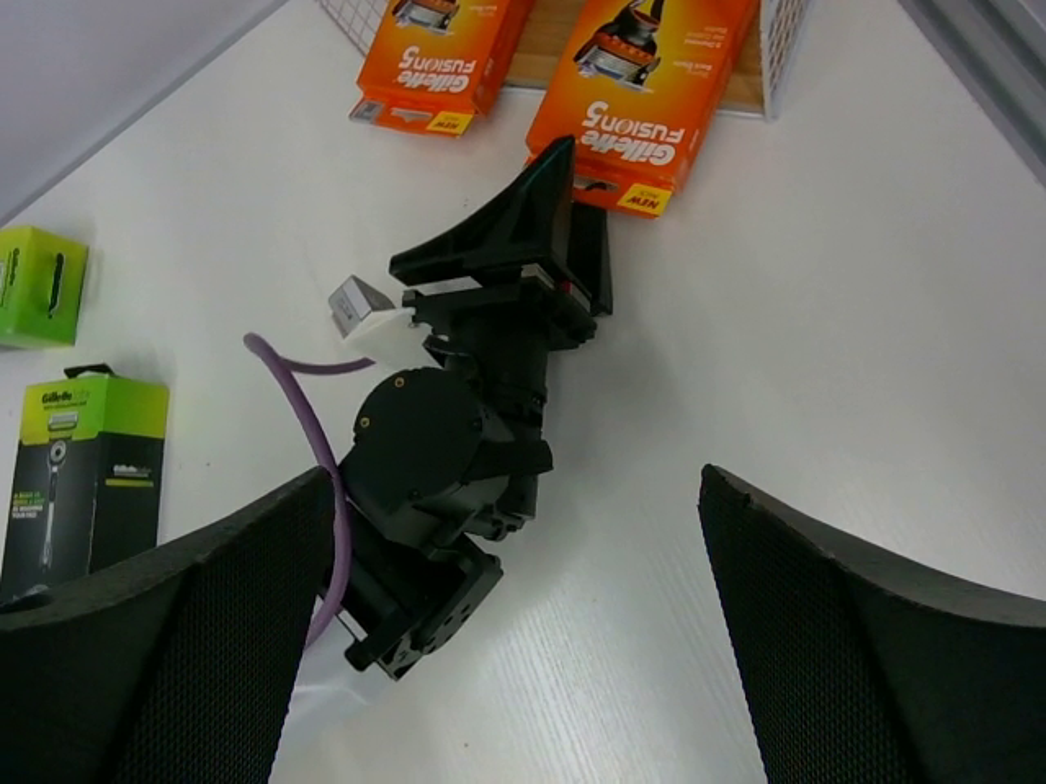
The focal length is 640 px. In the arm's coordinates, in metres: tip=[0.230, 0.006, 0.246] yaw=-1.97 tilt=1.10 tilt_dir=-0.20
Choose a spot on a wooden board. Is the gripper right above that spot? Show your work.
Wooden board: at (543, 40)
Going straight down, the gripper lands at: (670, 504)
Error right in the image: about -0.066 m
Error up in the image: about 0.315 m
Image right, in the arm's axes = (cos(yaw), sin(yaw)) = (cos(-1.97), sin(-1.97)) = (-0.389, -0.921)
Image up, in the arm's axes = (-sin(yaw), cos(yaw)) = (0.921, -0.389)
Move = error right * image right + error up * image up = -0.066 * (-0.389, -0.921) + 0.315 * (0.921, -0.389) = (0.316, -0.062) m
New position = tip + move = (0.230, 0.006) + (0.316, -0.062) = (0.546, -0.056) m
Distance to move = sqrt(0.316^2 + (-0.062)^2) = 0.322 m
Lined up (within 0.02 m)? 0.322 >= 0.02, so no
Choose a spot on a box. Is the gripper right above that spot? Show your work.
Box: at (433, 72)
Going straight down, the gripper lands at: (670, 504)
Error right in the image: about -0.136 m
Error up in the image: about 0.292 m
Image right, in the arm's axes = (cos(yaw), sin(yaw)) = (cos(-1.97), sin(-1.97)) = (-0.389, -0.921)
Image up, in the arm's axes = (-sin(yaw), cos(yaw)) = (0.921, -0.389)
Move = error right * image right + error up * image up = -0.136 * (-0.389, -0.921) + 0.292 * (0.921, -0.389) = (0.322, 0.012) m
New position = tip + move = (0.230, 0.006) + (0.322, 0.012) = (0.552, 0.018) m
Distance to move = sqrt(0.322^2 + 0.012^2) = 0.322 m
Lined up (within 0.02 m)? 0.322 >= 0.02, so no
